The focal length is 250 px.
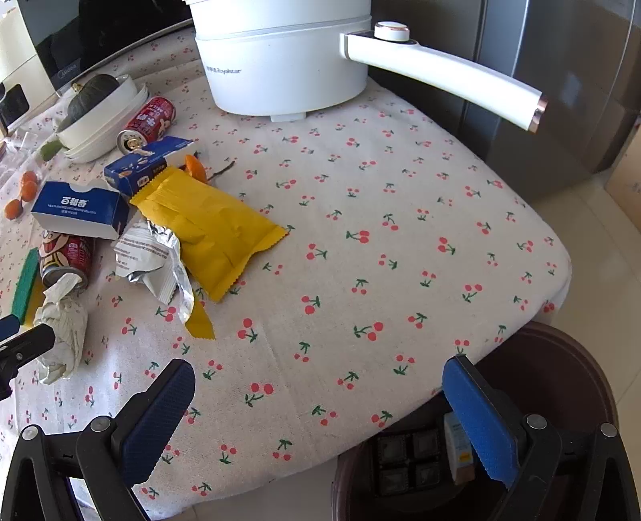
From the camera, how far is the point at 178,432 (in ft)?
0.47

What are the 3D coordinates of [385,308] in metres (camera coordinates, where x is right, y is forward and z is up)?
(0.041, 0.184, -0.025)

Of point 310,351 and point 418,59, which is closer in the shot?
point 310,351

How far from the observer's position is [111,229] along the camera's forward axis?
8.52 inches

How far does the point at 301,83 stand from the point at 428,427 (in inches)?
19.50

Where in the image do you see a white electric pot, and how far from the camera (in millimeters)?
(280,55), 240 millimeters

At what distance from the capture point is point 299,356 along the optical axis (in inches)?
6.67

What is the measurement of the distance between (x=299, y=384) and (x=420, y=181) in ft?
0.65

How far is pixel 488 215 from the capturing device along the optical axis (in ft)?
0.73

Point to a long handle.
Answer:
(440, 72)

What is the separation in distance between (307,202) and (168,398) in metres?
0.19

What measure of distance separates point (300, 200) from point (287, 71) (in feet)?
0.50

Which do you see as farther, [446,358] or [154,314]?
[154,314]

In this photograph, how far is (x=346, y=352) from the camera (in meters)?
0.17

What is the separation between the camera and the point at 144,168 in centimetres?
23.2

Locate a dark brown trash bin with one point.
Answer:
[568, 360]

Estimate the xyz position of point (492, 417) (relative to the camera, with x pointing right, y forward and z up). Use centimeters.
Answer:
(5.1, 6.8, -4.4)

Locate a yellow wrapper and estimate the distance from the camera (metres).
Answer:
(208, 228), 0.193 metres

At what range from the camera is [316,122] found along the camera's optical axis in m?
0.31

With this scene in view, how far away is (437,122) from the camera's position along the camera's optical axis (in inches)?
17.19
